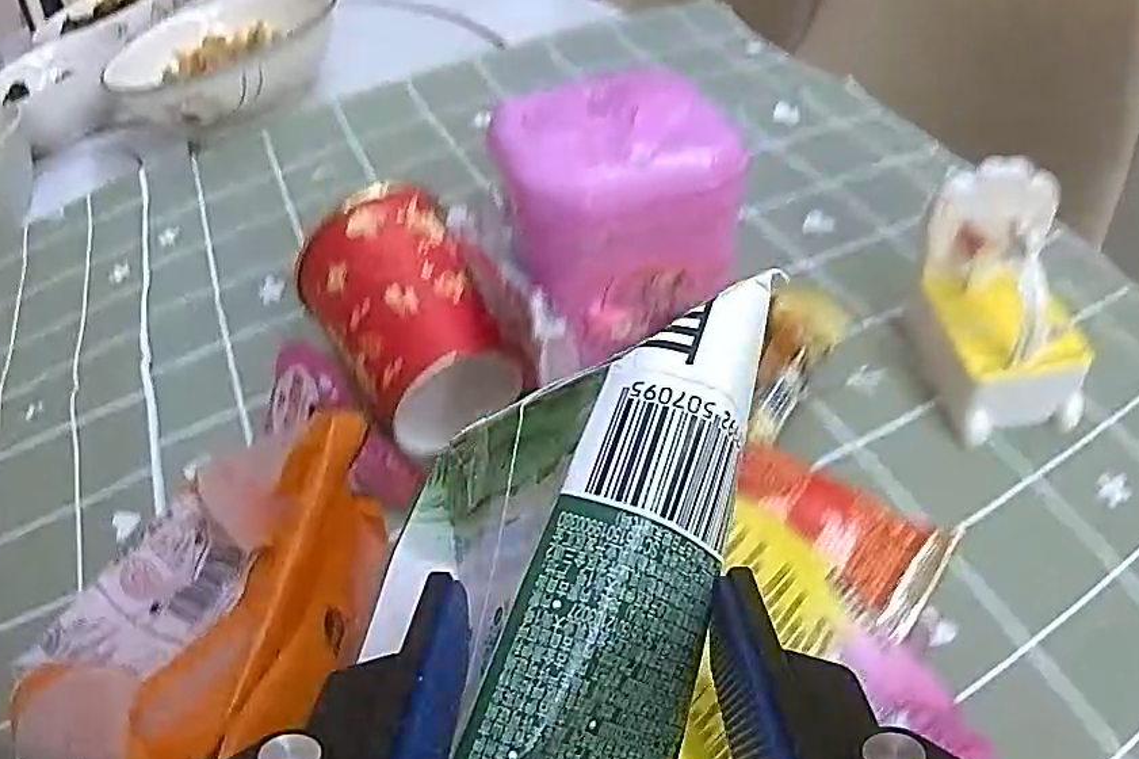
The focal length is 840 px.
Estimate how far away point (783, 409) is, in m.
0.291
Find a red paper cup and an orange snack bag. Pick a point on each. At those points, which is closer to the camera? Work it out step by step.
Red paper cup: pixel (402, 311), depth ≈ 28.1 cm
Orange snack bag: pixel (233, 616), depth ≈ 20.4 cm
Depths: 20.4 < 28.1
Answer: orange snack bag
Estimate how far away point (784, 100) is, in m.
0.474
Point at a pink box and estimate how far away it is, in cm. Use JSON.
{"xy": [619, 189], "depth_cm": 26.1}
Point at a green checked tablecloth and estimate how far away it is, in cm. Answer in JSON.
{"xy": [1127, 561], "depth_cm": 24.5}
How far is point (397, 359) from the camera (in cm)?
27.6
